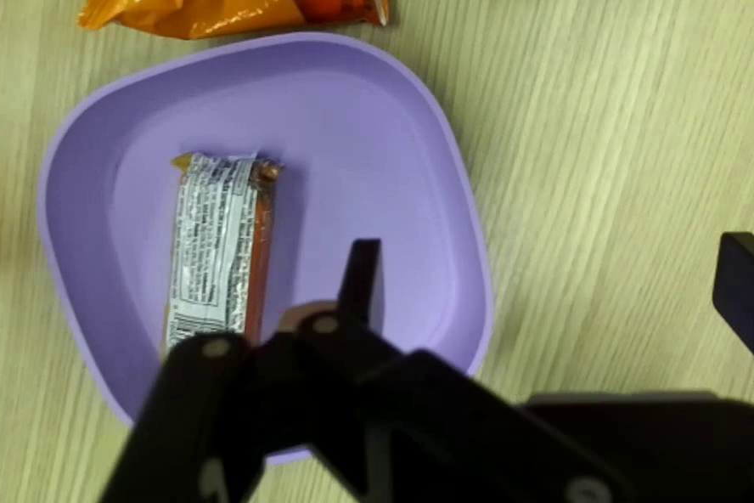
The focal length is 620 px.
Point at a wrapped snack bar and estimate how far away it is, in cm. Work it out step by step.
Position in the image: (215, 248)
Edges: (171, 250), (269, 255)
Apparent size = √((269 − 171)² + (255 − 250)²) = 98 px
True size ≈ 4.1 cm
Depth = focal length × true size ÷ apparent size = 620 × 4.1 ÷ 98 = 25.9 cm
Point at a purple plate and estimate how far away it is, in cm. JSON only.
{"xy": [368, 113], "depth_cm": 28.5}
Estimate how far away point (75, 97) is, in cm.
28.5
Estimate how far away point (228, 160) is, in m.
0.279
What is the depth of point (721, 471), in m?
0.080
